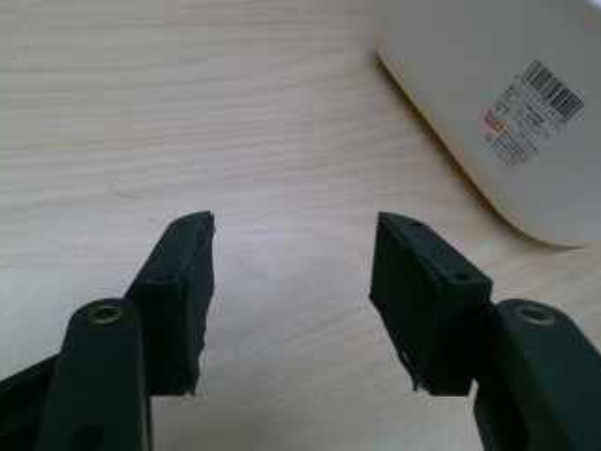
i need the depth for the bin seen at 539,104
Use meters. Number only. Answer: 0.157
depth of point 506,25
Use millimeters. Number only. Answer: 161
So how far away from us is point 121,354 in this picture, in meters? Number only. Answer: 0.058
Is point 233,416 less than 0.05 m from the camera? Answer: No
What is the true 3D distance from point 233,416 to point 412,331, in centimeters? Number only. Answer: 6.5
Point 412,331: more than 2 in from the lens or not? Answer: Yes
